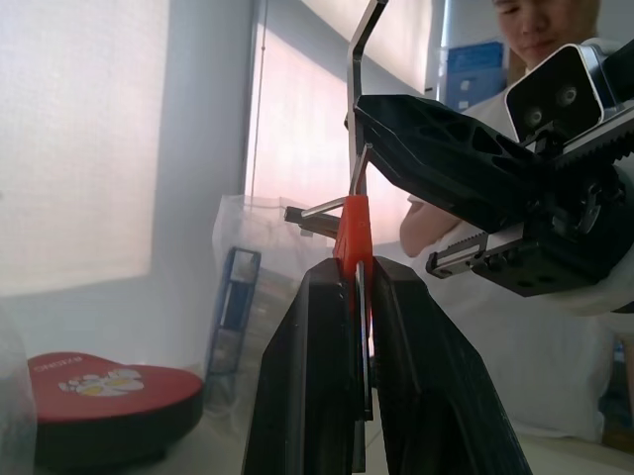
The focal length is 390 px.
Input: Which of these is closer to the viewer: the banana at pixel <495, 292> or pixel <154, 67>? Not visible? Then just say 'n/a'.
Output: n/a
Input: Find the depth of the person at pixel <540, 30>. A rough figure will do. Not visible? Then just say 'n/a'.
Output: 26 inches.
